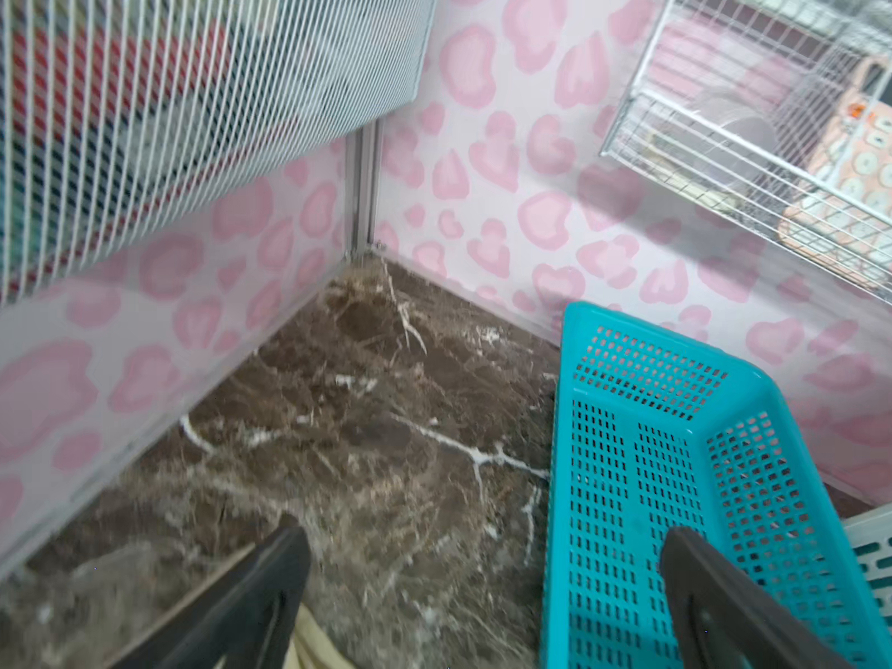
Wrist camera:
(1) how far is the teal basket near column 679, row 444 away from the gripper tips
Solution: 43.4 centimeters
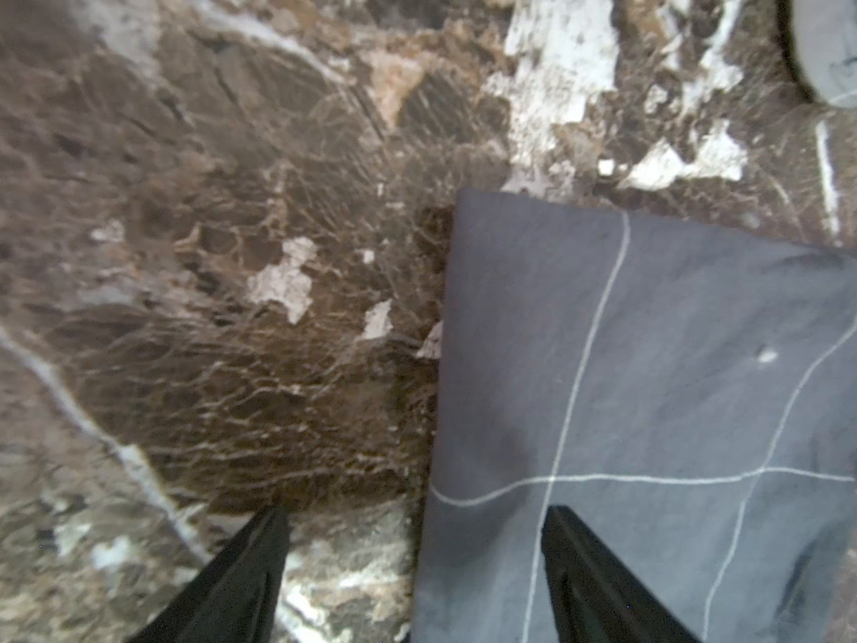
(2) how far is the dark grey pillowcase away from the gripper tips
Solution: 11.1 centimeters
